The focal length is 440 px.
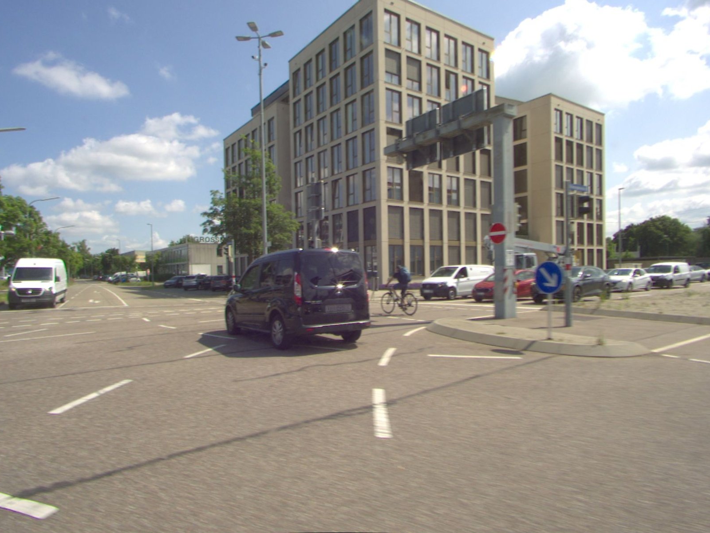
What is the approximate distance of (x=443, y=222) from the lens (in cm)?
4521

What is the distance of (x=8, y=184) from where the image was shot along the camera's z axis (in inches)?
974

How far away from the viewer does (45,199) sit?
141 ft

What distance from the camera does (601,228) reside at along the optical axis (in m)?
65.8

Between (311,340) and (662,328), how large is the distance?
9.39 meters

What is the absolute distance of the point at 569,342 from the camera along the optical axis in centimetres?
838

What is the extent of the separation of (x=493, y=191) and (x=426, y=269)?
44.6 ft

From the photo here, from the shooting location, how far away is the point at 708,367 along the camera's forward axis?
708 centimetres

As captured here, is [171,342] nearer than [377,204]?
Yes

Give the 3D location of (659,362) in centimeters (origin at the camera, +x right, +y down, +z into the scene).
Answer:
(503, 153, 738)

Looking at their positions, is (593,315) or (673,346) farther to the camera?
(593,315)

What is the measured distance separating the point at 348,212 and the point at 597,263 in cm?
4118

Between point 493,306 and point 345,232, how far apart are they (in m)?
27.9

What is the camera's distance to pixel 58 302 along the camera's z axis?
2510 cm

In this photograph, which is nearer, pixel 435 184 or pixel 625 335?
pixel 625 335

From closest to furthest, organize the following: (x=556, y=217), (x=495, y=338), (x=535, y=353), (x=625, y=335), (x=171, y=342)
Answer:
(x=535, y=353) < (x=495, y=338) < (x=171, y=342) < (x=625, y=335) < (x=556, y=217)

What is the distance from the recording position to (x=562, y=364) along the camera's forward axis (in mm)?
7355

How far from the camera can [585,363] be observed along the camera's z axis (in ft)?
24.3

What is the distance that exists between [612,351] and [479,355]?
218 cm

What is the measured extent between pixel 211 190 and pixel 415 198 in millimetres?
19413

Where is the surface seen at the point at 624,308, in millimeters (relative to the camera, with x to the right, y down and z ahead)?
(8793, 1339, 14614)

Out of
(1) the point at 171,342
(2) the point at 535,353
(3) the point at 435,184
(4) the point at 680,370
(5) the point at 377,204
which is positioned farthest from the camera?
(3) the point at 435,184

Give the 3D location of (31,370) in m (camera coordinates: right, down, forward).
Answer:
(-5.26, 1.61, 6.83)
